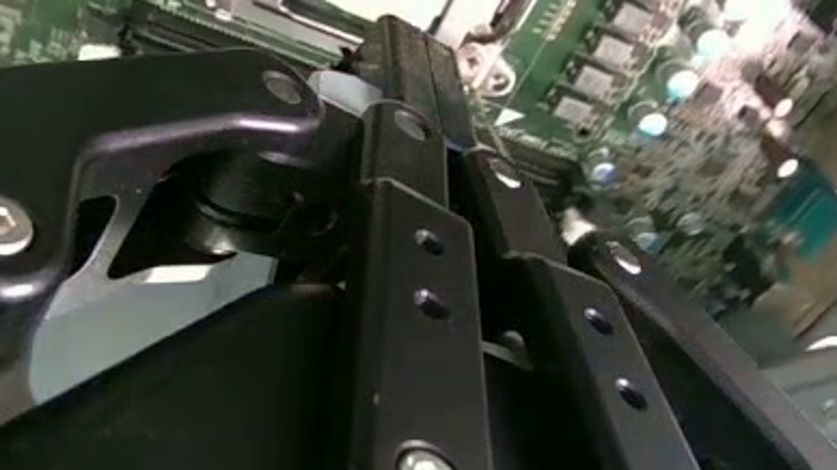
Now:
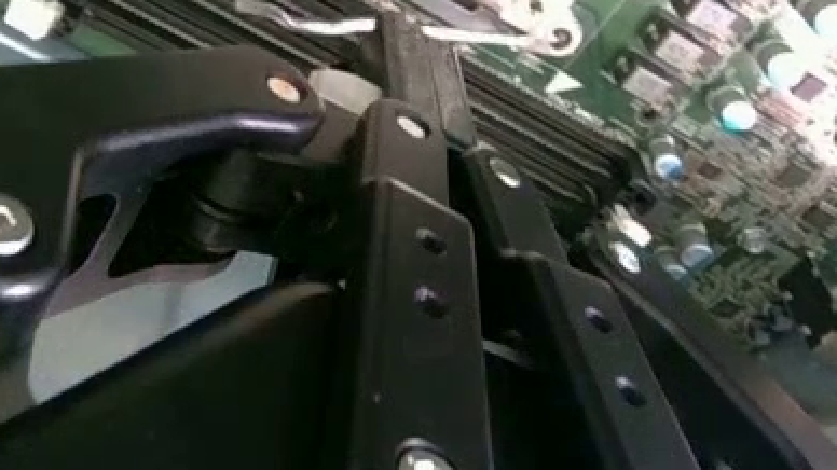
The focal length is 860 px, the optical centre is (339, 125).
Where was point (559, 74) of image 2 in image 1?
[503, 110]
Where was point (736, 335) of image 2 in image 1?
[697, 306]
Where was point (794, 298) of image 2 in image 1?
[736, 268]
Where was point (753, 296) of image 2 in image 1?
[704, 270]
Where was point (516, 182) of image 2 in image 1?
on the gripper
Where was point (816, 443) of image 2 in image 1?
on the gripper
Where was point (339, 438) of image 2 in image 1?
on the gripper
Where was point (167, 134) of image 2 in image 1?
on the gripper
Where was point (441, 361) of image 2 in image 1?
on the gripper
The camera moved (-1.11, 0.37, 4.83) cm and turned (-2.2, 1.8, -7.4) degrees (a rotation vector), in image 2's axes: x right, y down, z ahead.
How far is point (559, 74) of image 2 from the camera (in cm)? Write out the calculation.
Match in image 1: (503, 110)
Lens distortion: small
Corrected for the turn = (503, 110) rotated by (2.2, -1.8, 7.4) degrees = (478, 97)
Disparity in x = 478 - 559 = -81 px
Pixels from centre = 478 - 339 = 139 px
Depth = (focal length * move right - pixels from centre * move ahead) / disparity = (860 * (-1.11) - 139 * 4.83) / (-81) = (-954.6 - 671.37) / (-81) = -1625.97 / (-81) = 20.1 cm
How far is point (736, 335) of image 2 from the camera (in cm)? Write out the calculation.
Match in image 1: (697, 306)
Lens distortion: small
Corrected for the turn = (697, 306) rotated by (2.2, -1.8, 7.4) degrees = (639, 312)
Disparity in x = 639 - 736 = -97 px
Pixels from centre = 639 - 339 = 300 px
Depth = (focal length * move right - pixels from centre * move ahead) / disparity = (860 * (-1.11) - 300 * 4.83) / (-97) = (-954.6 - 1449) / (-97) = -2403.6 / (-97) = 24.8 cm
